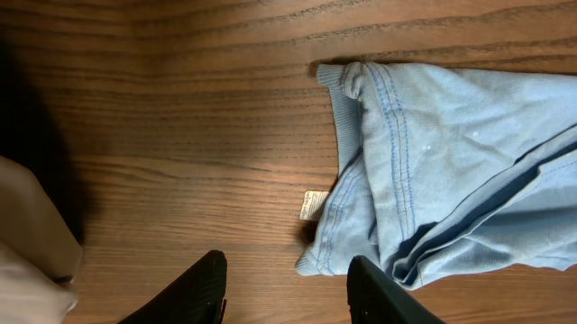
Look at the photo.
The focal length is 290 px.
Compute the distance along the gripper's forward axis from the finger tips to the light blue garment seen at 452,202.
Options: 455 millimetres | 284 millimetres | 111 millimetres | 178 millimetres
111 millimetres
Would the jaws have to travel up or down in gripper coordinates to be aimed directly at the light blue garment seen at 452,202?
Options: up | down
down
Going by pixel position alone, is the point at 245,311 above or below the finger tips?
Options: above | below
below
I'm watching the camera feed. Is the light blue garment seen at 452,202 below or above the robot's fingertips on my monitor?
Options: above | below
above
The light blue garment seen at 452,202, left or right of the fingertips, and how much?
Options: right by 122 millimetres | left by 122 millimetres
right by 122 millimetres
